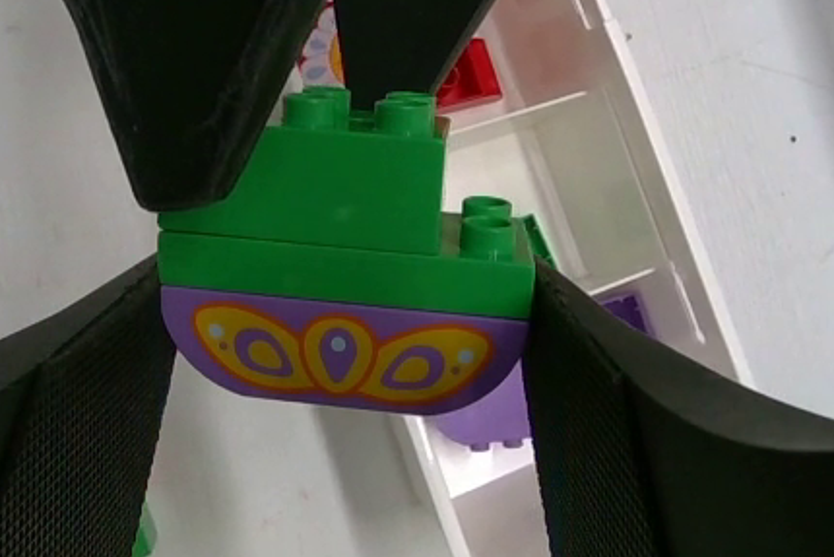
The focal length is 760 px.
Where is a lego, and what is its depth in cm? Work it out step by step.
Pixel: (416, 361)
Opposite edges: (173, 338), (511, 370)
Size in the image = sqrt((511 - 173)^2 + (370 - 338)^2) = 340 px
Real size ≈ 5.8 cm
Distance from the camera = focal length * real size / size in the image = 760 * 5.8 / 340 = 13.0 cm
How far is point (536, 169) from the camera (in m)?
0.406
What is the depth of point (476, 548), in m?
0.309
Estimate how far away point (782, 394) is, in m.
0.417
